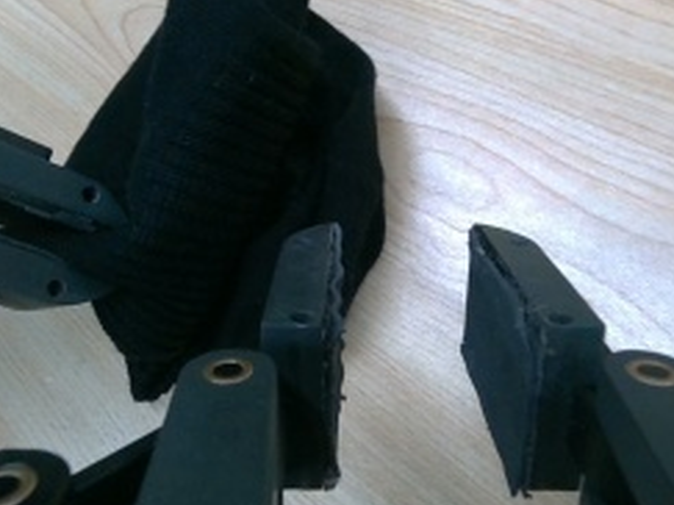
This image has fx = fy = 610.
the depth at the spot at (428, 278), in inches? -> 5.6 in
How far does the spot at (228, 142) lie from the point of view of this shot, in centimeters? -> 10.3 cm
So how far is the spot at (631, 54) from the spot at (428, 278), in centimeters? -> 7.3 cm
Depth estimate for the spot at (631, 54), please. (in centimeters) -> 14.2 cm
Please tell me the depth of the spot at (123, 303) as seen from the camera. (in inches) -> 5.0 in
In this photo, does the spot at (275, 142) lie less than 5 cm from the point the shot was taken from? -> No
